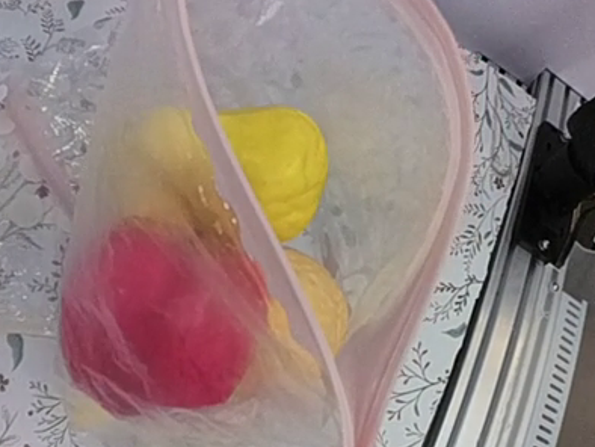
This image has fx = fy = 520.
The spot at (527, 14) and the spot at (3, 24): which is further from the camera? Return JSON.

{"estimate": "spot at (527, 14)"}

What is the true 3D distance from the spot at (15, 92) to the spot at (3, 24) in cm? Return JSON.

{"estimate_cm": 9.9}

Answer this for the image: the spot at (410, 363) closer to the camera than the spot at (541, 207)? Return JSON.

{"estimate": true}

What's the distance from my viewpoint to the spot at (583, 339) in cm? Return JSON.

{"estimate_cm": 47.7}

